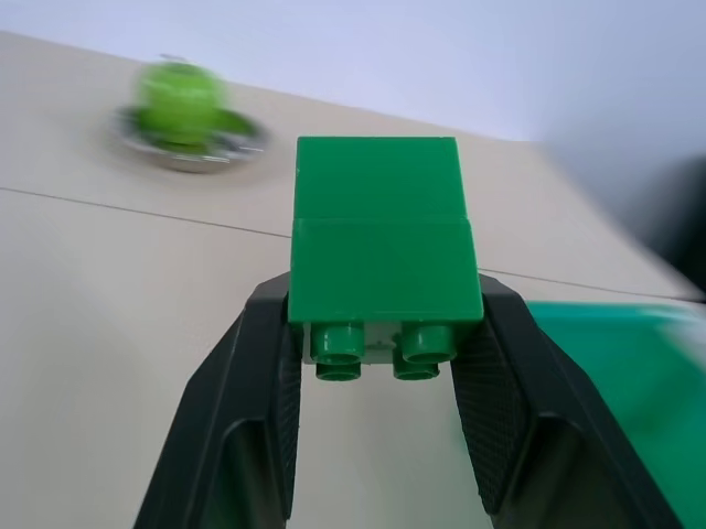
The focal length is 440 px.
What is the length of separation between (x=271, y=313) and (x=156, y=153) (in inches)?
15.16

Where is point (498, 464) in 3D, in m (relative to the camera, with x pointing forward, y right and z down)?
(0.066, 0.023, 0.031)

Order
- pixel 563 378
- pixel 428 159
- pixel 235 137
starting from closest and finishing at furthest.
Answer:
pixel 563 378
pixel 428 159
pixel 235 137

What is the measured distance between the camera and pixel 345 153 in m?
0.082

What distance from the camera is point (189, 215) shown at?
365 millimetres

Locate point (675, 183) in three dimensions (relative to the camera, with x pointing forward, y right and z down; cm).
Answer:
(85.1, 65.1, -15.1)

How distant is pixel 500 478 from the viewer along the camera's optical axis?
0.215 feet

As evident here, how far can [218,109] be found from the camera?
43.9 centimetres

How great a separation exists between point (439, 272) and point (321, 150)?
0.105 feet

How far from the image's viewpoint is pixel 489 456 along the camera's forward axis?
0.070 m

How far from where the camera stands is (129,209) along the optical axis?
35.1cm

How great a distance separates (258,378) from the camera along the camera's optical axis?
0.061 metres

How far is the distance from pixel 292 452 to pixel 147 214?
337mm

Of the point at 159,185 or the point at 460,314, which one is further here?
the point at 159,185

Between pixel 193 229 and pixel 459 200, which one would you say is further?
pixel 193 229

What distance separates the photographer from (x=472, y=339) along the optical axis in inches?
2.94

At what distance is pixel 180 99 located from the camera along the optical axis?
409mm

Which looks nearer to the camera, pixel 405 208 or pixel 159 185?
pixel 405 208

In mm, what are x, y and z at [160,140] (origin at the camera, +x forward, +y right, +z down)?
(413, -177, -114)

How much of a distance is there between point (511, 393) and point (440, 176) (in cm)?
4.0

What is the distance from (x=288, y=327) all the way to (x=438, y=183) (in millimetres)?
38

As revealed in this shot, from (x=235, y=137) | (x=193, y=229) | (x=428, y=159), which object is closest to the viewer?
(x=428, y=159)

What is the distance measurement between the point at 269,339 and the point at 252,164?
40.9 cm
